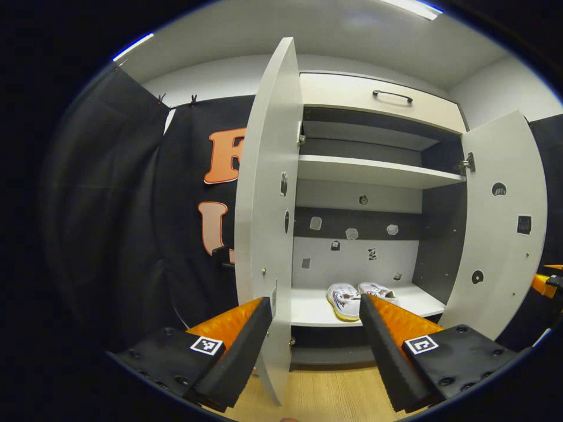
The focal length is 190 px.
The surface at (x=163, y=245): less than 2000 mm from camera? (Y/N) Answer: Y.
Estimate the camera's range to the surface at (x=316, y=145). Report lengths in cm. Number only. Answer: 66.8
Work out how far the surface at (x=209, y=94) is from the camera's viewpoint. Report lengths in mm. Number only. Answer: 913
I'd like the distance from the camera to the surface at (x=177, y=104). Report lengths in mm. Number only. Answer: 907
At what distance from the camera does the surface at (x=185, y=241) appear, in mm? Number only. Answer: 872
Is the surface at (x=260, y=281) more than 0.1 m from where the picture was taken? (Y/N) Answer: Y.
